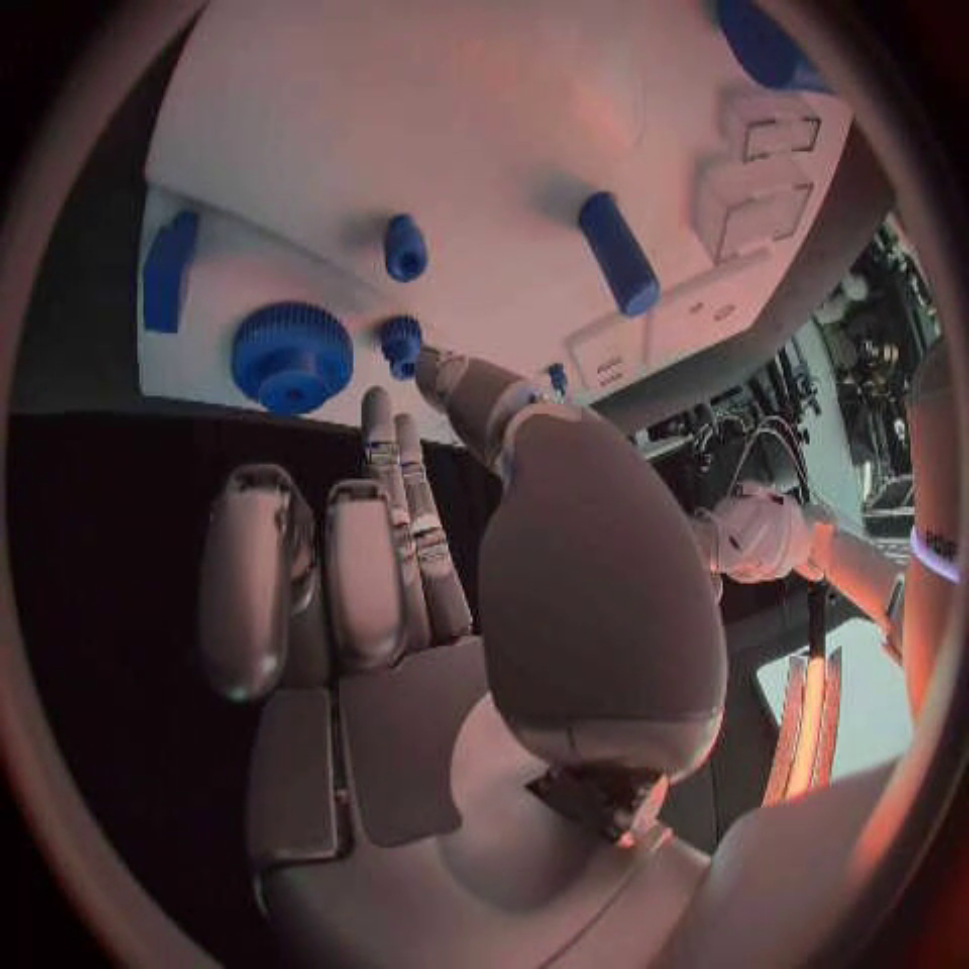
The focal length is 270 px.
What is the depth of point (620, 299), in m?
0.076
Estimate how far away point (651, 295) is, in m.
0.072
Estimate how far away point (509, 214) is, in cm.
7.7
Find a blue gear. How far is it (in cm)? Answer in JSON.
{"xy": [291, 358], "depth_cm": 9.6}
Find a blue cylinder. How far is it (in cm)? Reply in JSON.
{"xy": [618, 251], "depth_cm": 7.2}
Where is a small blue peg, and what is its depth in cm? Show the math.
Pixel: (402, 253)
Edges: (405, 214), (405, 281)
Apparent span = 281 - 214 = 67 px
Physical span ~ 1.8 cm
Depth = focal length * physical span / apparent span = 270 * 1.8 / 67 = 7.3 cm
